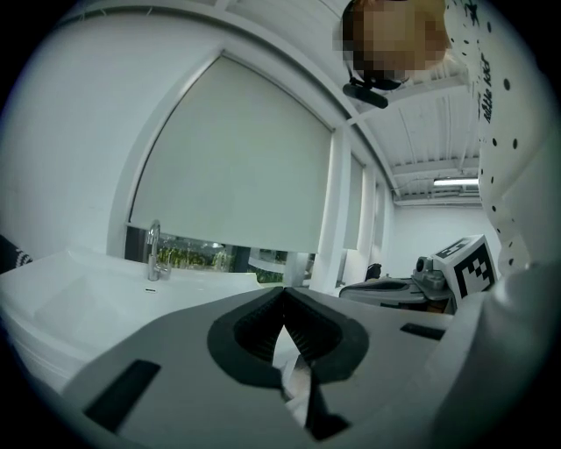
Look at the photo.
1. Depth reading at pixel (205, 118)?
65.8 centimetres
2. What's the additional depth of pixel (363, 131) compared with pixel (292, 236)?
35.4 centimetres
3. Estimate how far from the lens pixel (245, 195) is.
85.6 centimetres
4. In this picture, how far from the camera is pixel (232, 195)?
80.5 centimetres
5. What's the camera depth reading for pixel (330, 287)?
124.4 centimetres
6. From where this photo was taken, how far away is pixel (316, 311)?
6.8 centimetres
